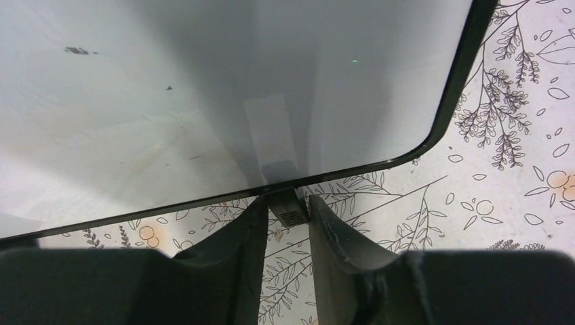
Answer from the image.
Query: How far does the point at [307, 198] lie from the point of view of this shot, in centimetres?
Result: The point at [307, 198] sits 15.4 centimetres from the camera.
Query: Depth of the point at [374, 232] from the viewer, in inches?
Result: The point at [374, 232] lies at roughly 6.0 inches from the camera.
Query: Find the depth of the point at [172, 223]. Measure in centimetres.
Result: The z-distance from the camera to the point at [172, 223] is 16.2 centimetres.
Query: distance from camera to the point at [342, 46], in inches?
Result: Looking through the camera, the point at [342, 46] is about 2.8 inches away.
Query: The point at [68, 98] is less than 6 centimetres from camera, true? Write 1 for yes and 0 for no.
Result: 0
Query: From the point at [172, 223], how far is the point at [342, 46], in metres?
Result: The segment joining the point at [172, 223] and the point at [342, 46] has a length of 0.134 metres.
